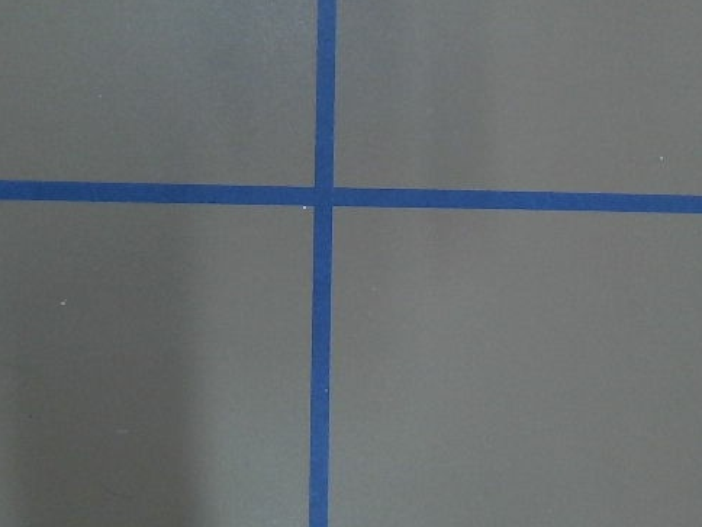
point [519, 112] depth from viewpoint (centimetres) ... 36.9
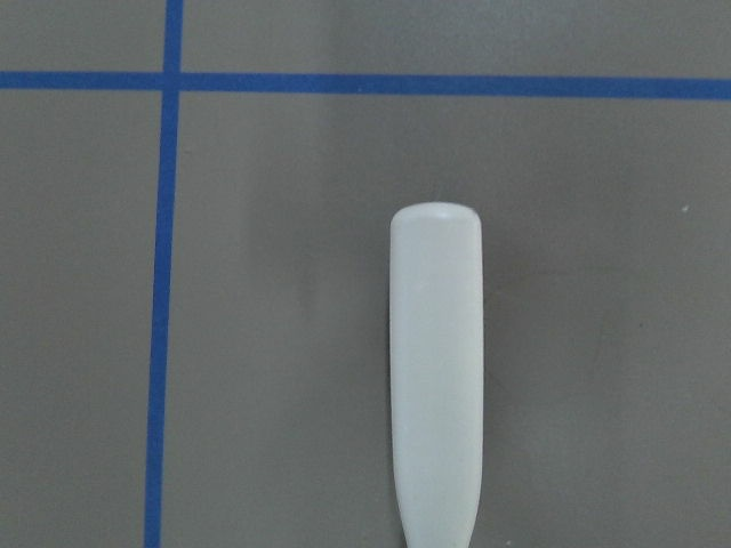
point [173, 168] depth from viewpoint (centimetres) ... 27.9
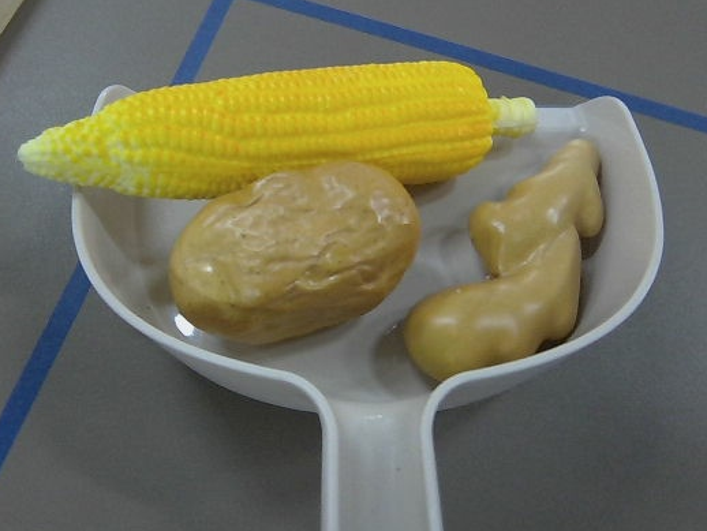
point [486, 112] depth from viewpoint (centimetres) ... 24.8
